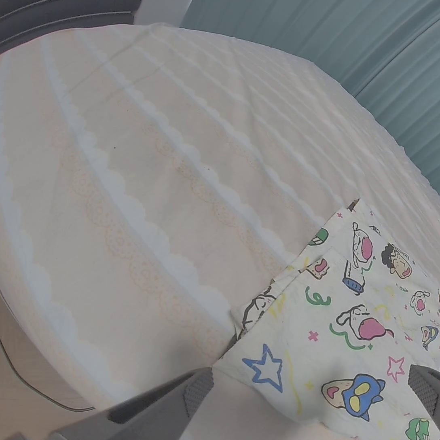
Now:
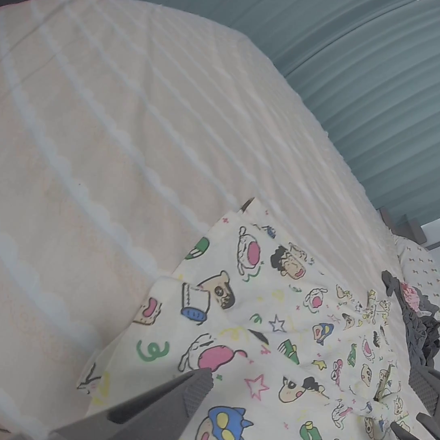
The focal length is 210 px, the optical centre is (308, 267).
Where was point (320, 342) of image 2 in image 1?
[425, 346]
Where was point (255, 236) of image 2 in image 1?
[367, 232]
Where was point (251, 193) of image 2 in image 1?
[354, 196]
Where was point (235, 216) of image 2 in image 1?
[347, 212]
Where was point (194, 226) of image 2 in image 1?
[312, 218]
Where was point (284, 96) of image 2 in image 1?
[359, 115]
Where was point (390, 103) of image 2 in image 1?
out of view
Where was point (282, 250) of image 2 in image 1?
[390, 247]
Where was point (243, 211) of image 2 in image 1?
[351, 210]
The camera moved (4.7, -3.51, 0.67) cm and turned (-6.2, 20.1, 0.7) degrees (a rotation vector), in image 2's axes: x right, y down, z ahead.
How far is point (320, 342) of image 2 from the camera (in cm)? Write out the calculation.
Same point in image 1: (425, 346)
Lens distortion: too large to triangulate
Depth ≈ 29.5 cm
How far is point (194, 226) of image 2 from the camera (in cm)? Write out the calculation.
Same point in image 1: (312, 218)
Lens distortion: too large to triangulate
Depth ≈ 20.7 cm
